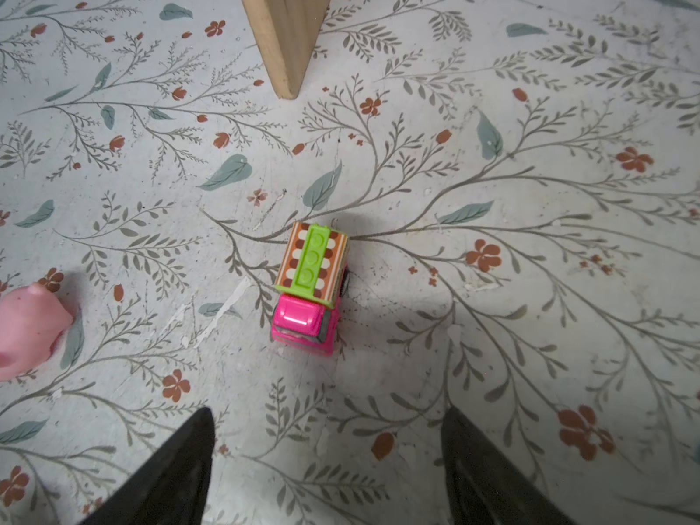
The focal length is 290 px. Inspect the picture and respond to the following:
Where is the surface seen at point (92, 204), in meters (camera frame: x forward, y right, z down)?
(0.175, -0.165, -0.035)

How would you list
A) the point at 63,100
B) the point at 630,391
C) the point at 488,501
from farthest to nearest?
1. the point at 63,100
2. the point at 630,391
3. the point at 488,501

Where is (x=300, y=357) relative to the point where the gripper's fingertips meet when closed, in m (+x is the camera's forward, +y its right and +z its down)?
(0.046, -0.016, -0.006)

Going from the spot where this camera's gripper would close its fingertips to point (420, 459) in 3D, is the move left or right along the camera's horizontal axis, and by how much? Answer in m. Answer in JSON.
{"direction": "right", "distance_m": 0.037}

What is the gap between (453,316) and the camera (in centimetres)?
14.2

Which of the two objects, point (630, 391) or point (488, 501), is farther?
point (630, 391)

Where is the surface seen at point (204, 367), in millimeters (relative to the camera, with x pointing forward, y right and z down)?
(143, -73, 49)

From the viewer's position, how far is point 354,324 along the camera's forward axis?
14.4cm

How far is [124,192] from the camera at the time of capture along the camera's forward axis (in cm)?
17.6

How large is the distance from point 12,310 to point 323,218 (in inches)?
6.23

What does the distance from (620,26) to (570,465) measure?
0.739 feet

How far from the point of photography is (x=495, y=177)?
0.529 ft

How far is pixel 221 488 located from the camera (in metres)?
0.127

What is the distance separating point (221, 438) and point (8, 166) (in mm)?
239

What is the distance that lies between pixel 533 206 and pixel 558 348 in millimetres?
64

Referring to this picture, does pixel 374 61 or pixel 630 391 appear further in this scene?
pixel 374 61

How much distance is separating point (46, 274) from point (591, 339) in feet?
0.943

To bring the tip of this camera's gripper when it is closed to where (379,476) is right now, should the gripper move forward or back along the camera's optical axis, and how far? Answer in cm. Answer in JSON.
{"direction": "forward", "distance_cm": 3.1}

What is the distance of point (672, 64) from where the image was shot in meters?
0.173

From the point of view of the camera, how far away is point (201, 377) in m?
0.141

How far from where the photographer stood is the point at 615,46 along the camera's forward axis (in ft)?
0.588

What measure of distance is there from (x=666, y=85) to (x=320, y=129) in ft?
0.614

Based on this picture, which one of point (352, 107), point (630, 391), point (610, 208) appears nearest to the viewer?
point (630, 391)

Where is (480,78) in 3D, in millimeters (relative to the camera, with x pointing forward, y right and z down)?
(180, 77, -103)

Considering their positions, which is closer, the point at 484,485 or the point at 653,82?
the point at 484,485

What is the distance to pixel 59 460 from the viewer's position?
0.439 ft

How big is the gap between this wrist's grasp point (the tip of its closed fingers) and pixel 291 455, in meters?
0.050
